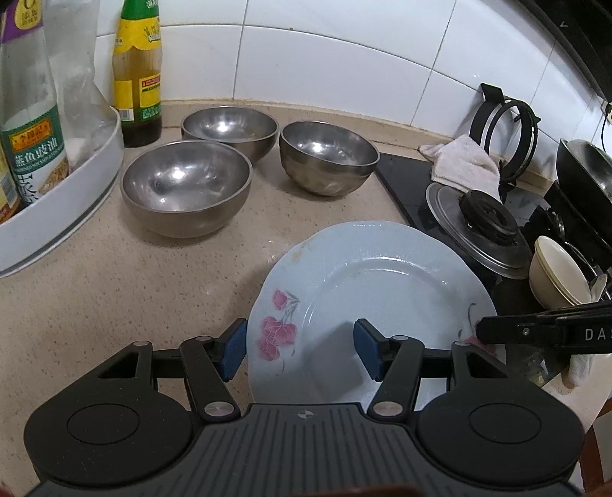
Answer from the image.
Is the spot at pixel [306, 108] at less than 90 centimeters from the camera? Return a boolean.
true
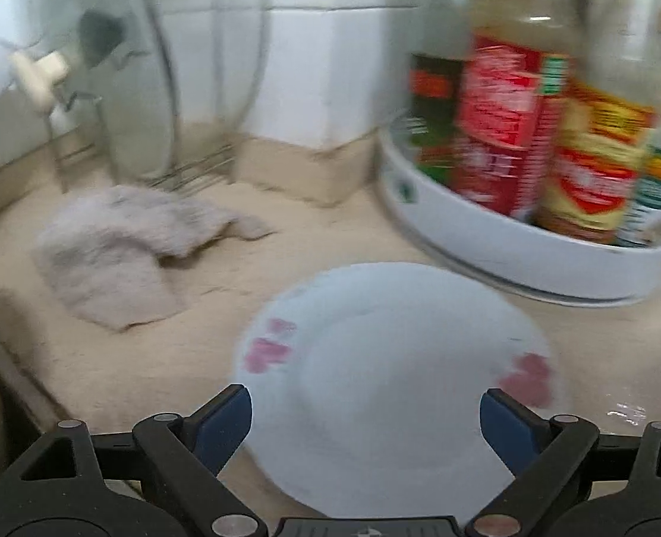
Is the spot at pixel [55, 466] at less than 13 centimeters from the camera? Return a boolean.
true
